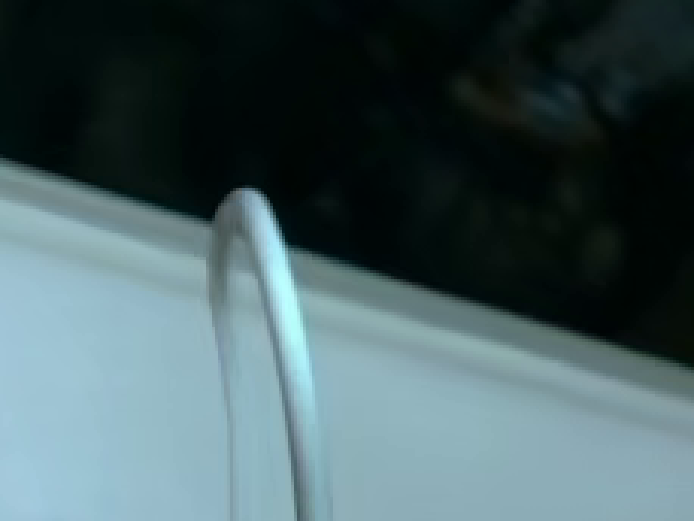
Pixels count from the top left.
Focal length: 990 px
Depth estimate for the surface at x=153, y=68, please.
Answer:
66.0 centimeters
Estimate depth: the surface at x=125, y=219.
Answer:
58.3 centimeters
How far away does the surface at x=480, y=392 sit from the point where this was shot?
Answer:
65.3 centimeters
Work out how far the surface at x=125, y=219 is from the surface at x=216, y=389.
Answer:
12.2 centimeters
